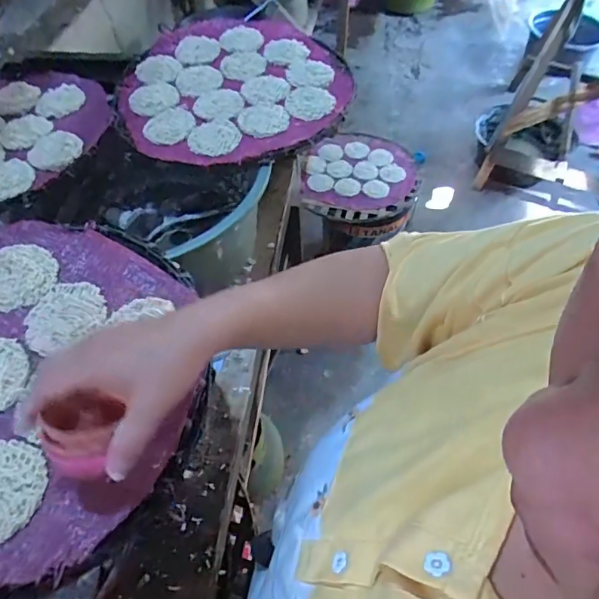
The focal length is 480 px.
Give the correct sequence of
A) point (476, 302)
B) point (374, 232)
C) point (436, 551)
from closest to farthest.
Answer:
point (436, 551)
point (476, 302)
point (374, 232)

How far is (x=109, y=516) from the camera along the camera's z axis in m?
0.363

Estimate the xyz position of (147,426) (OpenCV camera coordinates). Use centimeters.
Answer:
(-10.1, 8.5, 31.9)

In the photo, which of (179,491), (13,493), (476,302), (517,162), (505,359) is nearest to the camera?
(505,359)

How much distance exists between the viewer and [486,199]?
1.946 meters

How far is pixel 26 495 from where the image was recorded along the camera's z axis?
1.217ft

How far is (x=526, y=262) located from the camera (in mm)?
283

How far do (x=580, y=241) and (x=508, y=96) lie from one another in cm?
231.3

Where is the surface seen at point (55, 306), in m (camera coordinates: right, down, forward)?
(-0.242, 0.007, 0.476)

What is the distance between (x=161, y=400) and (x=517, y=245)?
24.9cm

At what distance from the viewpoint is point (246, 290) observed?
36.0cm

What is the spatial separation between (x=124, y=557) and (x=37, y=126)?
2.120 feet

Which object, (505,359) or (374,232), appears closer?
(505,359)

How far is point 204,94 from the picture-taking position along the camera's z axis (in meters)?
0.788

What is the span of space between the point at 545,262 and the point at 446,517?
5.89 inches

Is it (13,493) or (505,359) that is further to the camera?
(13,493)

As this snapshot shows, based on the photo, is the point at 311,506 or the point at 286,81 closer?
the point at 311,506

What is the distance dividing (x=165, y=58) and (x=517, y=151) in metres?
1.360

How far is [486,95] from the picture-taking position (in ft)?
7.967

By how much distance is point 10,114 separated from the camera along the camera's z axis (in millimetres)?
794

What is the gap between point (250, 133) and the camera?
28.68 inches

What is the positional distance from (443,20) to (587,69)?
76.4cm

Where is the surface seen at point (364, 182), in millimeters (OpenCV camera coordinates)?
(194, -351, 1445)
